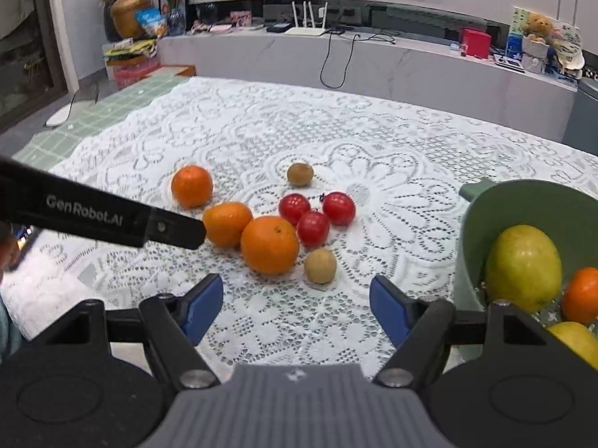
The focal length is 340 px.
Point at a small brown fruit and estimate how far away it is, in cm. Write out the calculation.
Position in the image: (321, 265)
Opposite edges: (320, 248), (320, 285)
Span in pixels = 285 - 248 = 37 px
True span ≈ 2.9 cm
Distance from the camera = focal length × true span / span in pixels = 340 × 2.9 / 37 = 26.6 cm
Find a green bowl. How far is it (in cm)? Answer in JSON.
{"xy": [474, 258], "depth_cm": 22.7}
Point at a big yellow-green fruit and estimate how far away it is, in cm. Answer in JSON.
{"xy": [523, 268], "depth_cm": 19.6}
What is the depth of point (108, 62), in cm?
193.4
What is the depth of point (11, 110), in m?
1.888
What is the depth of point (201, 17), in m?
2.034
